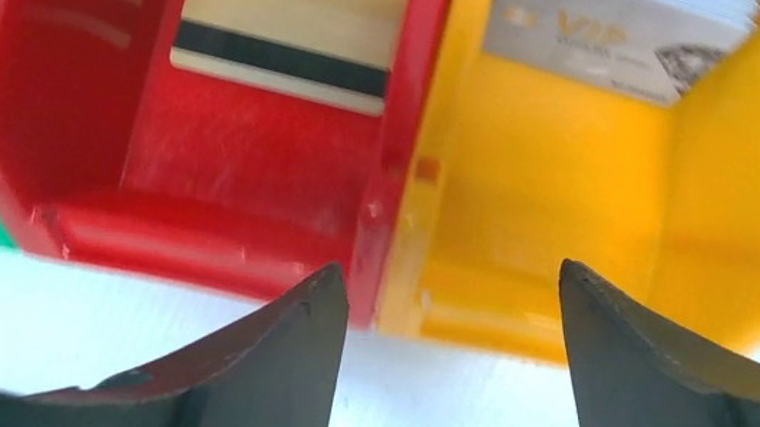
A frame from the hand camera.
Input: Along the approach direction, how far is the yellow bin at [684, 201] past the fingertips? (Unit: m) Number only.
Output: 0.062
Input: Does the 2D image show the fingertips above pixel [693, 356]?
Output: yes
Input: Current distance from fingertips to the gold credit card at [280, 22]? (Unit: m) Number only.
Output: 0.137
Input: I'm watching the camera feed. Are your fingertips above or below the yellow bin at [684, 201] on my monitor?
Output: below
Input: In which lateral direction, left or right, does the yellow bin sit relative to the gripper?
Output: right
